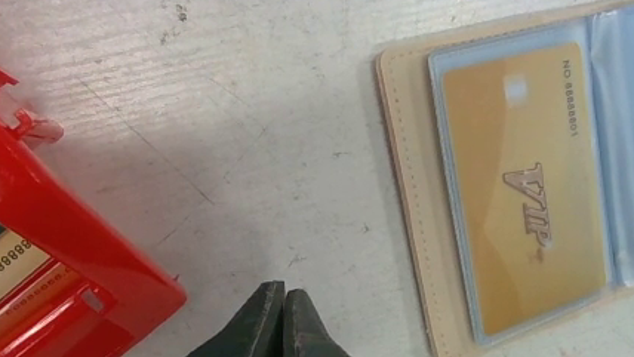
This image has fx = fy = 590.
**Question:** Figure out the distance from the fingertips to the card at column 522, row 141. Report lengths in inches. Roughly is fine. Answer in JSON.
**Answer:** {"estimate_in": 4}

